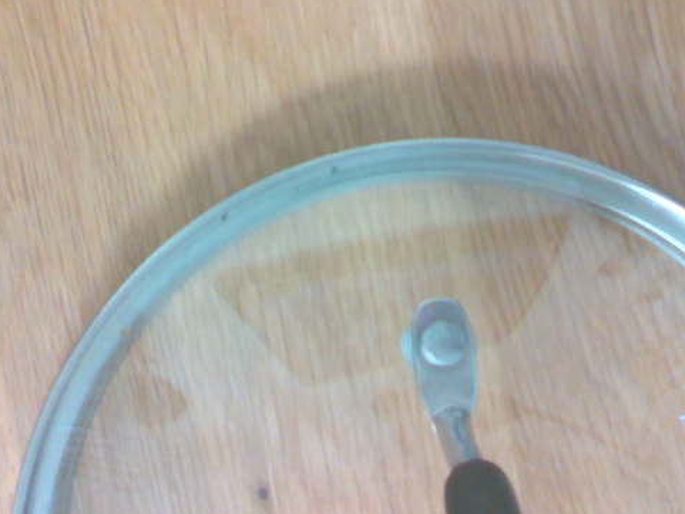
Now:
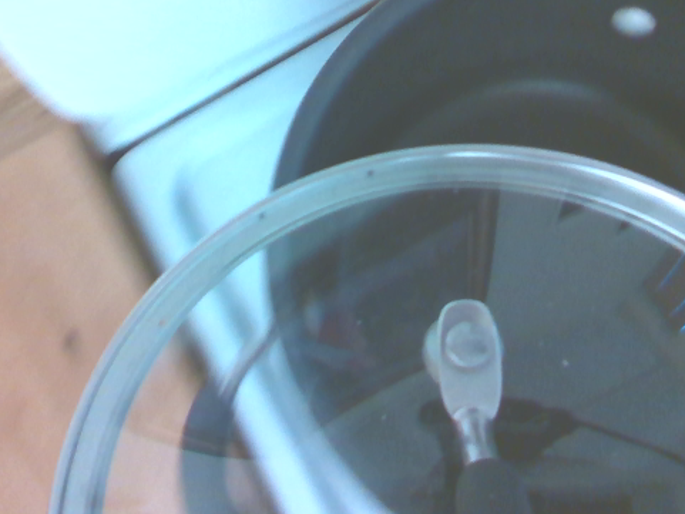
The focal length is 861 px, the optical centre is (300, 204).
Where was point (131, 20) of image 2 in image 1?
out of view
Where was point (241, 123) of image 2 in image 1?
out of view
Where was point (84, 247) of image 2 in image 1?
out of view
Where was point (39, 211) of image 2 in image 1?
out of view
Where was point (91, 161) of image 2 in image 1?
out of view
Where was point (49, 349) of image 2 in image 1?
out of view
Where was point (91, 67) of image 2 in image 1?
out of view
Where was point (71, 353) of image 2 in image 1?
out of view
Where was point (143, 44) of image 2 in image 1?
out of view
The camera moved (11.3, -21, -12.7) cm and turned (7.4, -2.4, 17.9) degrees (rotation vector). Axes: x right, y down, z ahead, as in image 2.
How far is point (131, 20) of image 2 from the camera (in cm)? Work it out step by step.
In image 1: out of view, so can't triangulate
Depth ≈ 28.0 cm
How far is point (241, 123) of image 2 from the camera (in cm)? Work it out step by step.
In image 1: out of view, so can't triangulate
Depth ≈ 33.7 cm
